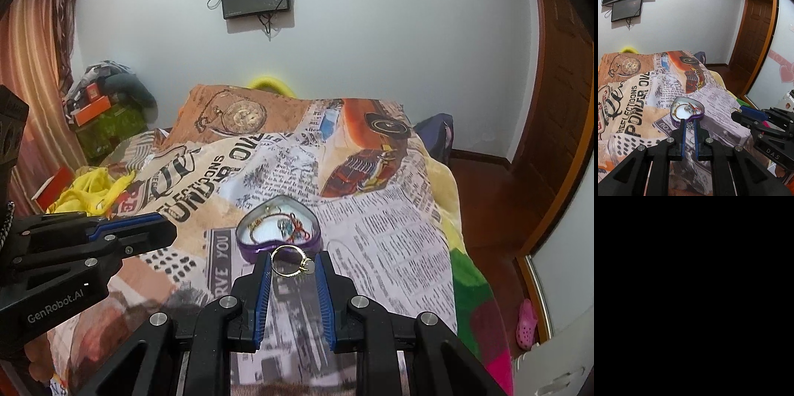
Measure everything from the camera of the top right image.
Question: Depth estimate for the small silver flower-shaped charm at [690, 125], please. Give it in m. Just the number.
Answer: 0.252

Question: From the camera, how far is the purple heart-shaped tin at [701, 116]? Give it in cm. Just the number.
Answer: 26.3

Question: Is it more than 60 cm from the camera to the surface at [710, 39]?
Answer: Yes

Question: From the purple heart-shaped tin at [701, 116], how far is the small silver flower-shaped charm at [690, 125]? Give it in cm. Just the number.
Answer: 4.0

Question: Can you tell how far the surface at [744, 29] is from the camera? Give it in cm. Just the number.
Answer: 136.2

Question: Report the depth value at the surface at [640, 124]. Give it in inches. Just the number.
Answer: 7.9

